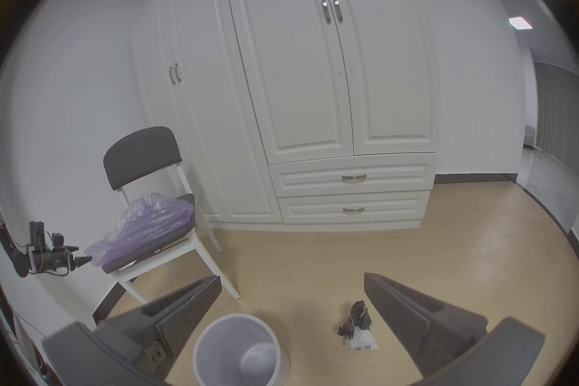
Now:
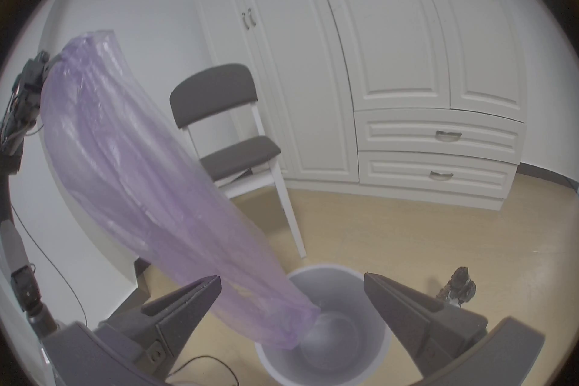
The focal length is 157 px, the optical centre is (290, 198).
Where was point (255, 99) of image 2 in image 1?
[179, 160]
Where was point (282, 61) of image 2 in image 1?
[204, 118]
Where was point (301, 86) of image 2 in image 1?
[222, 142]
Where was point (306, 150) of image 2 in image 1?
[233, 197]
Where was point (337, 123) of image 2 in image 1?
[256, 175]
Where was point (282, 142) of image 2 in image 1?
[212, 191]
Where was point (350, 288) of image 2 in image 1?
[259, 329]
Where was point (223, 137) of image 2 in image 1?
[159, 184]
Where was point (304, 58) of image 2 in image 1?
[223, 116]
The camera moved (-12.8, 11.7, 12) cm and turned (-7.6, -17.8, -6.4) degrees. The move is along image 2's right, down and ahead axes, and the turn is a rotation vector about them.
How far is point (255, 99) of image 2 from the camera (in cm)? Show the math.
In image 1: (179, 160)
Lens distortion: too large to triangulate
Estimated depth ≈ 61.4 cm
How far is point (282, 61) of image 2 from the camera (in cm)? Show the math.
In image 1: (204, 118)
Lens distortion: too large to triangulate
Estimated depth ≈ 60.3 cm
